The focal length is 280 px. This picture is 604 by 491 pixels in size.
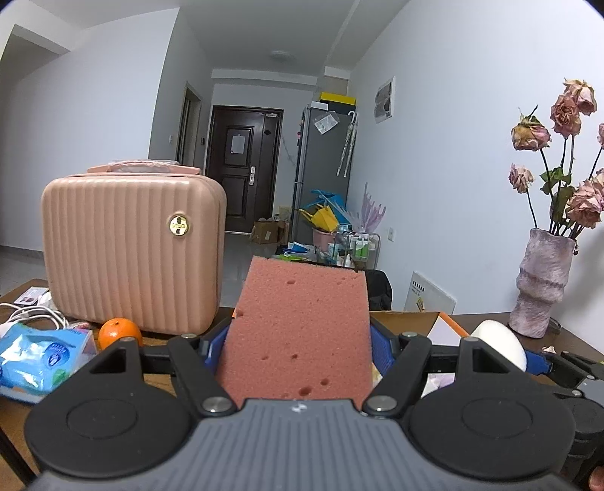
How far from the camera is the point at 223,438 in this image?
4.7 centimetres

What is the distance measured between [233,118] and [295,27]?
2.169 metres

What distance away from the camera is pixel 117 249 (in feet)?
1.087

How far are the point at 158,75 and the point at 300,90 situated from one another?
2.733 metres

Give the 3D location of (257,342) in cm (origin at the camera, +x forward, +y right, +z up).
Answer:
(12.1, -1.9, -4.0)

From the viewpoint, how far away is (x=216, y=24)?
228.1 cm

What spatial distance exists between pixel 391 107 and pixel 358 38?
1178 mm

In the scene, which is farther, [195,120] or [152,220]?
[195,120]

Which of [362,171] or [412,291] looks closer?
[412,291]

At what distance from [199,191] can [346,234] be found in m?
1.762

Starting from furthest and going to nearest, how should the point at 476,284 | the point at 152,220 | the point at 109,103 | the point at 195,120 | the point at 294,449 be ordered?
the point at 195,120 → the point at 109,103 → the point at 476,284 → the point at 152,220 → the point at 294,449

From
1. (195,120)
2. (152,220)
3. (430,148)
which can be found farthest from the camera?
(195,120)

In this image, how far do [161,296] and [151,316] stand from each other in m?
0.040

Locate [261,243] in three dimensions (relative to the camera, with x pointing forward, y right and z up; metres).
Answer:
(4.184, -0.586, 0.143)

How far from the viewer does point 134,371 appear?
7.1cm

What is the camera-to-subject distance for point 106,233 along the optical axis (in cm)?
32.3

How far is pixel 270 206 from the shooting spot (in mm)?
4711

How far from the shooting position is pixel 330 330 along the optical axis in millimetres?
129

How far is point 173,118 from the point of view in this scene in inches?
104.27

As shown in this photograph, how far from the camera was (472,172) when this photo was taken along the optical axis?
1026mm

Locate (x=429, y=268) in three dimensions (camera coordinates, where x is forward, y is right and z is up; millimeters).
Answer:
(1353, 663, -81)

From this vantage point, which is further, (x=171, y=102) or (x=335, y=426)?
(x=171, y=102)

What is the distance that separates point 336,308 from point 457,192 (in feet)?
4.137
